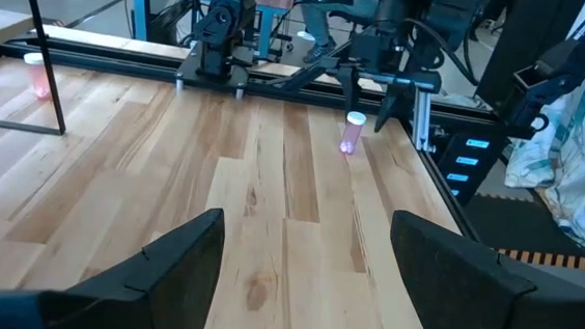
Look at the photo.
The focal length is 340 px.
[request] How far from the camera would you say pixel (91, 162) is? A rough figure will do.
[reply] 40 cm
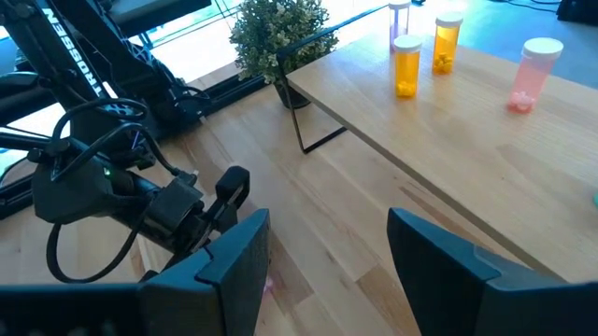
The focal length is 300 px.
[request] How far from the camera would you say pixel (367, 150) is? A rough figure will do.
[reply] 49 cm
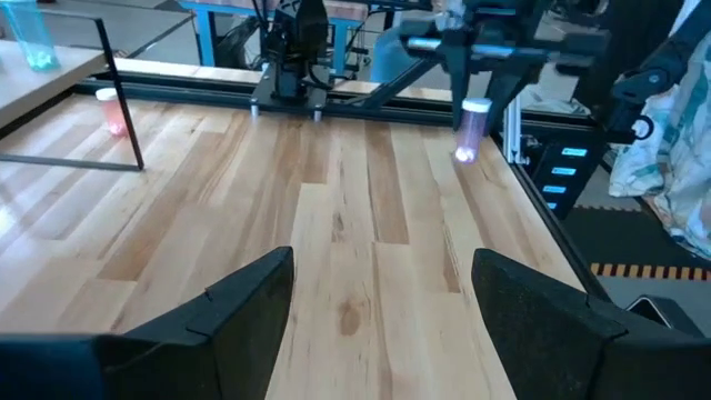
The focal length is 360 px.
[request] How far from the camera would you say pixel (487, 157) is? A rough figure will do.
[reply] 58 cm
